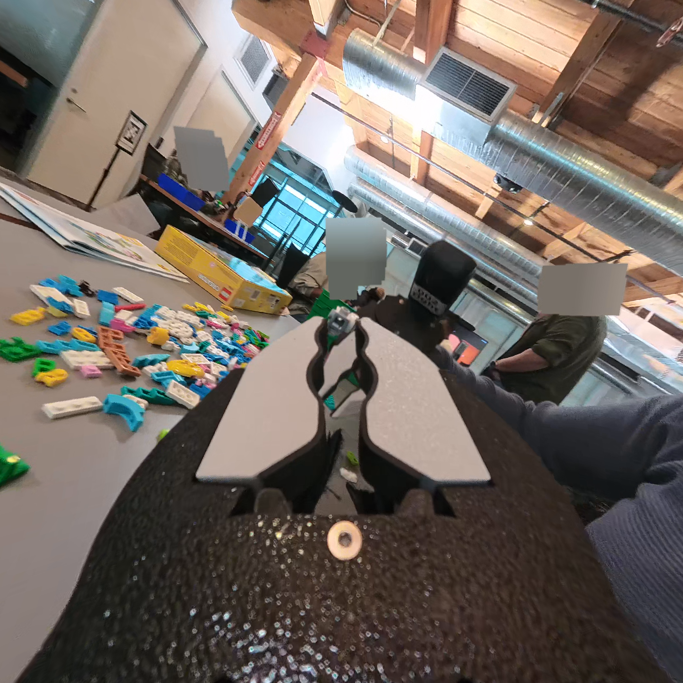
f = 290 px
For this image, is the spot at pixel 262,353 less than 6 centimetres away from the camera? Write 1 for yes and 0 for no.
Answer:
0
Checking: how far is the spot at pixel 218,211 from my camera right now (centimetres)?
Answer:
The depth is 288.5 centimetres.
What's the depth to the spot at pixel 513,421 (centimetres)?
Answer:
Estimated at 40.9 centimetres.
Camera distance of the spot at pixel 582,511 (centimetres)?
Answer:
34.0 centimetres or so.
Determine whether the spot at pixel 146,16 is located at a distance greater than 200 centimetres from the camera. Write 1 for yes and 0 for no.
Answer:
1
